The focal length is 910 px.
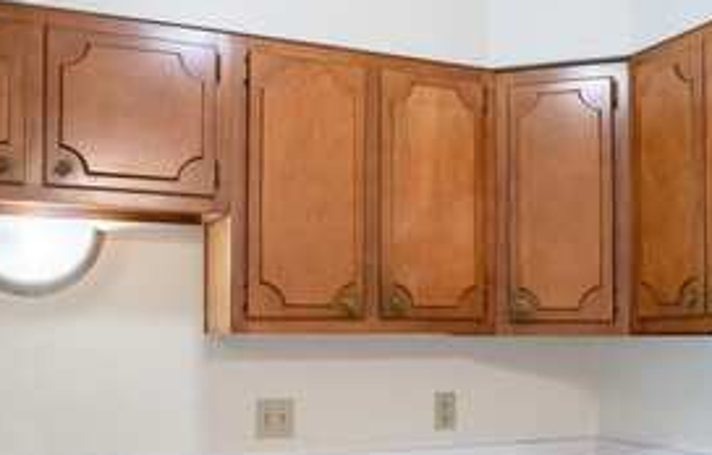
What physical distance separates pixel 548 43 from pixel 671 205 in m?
0.65

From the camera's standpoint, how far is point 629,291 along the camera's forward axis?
8.11 ft

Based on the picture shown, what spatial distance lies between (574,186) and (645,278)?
0.34 metres

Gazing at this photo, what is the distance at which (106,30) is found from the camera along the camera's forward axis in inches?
92.7

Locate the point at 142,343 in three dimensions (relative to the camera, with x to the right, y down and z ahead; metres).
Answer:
(-0.58, 0.33, 2.54)

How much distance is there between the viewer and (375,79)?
259 cm

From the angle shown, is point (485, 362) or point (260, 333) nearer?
point (260, 333)

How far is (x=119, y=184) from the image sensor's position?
2.31m

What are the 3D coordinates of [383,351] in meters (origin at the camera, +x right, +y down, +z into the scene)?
(0.09, 0.39, 2.80)

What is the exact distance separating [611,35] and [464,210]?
658mm

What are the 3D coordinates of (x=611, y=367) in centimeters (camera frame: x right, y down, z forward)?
(86, 47, 296)

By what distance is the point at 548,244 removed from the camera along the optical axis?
2.58 m

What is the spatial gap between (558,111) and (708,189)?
22.2 inches

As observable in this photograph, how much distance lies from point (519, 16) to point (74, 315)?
1.53m

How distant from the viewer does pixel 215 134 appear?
241 cm

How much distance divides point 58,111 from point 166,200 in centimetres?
32

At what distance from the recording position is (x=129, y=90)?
2.35 metres

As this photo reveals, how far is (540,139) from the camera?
264 cm

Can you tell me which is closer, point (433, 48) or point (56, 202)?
point (56, 202)

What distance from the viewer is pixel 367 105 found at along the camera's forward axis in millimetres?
2573
